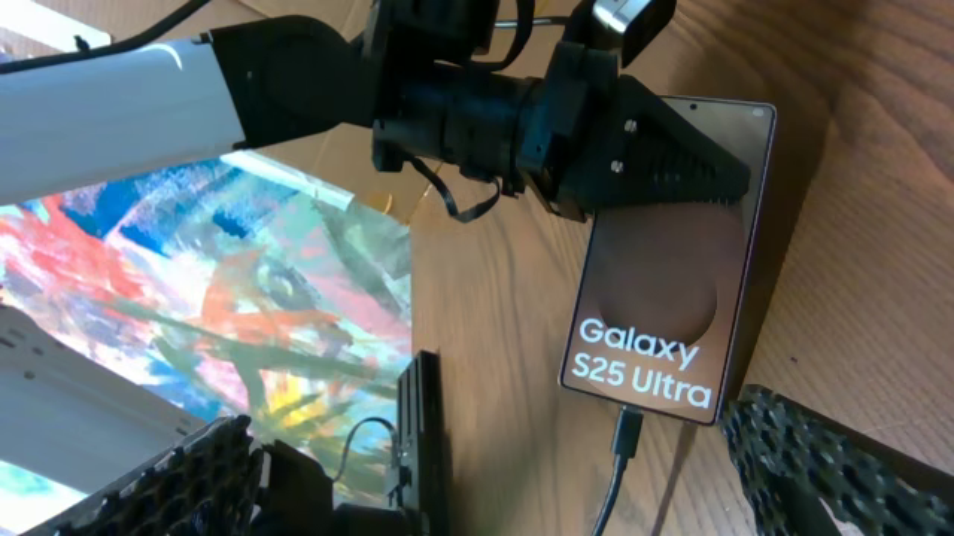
Measured sideways from the fingers, the position of the phone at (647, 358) is 0.086 meters to the right.
Looking down the gripper's axis, the fingertips are behind the phone by 0.128 meters.
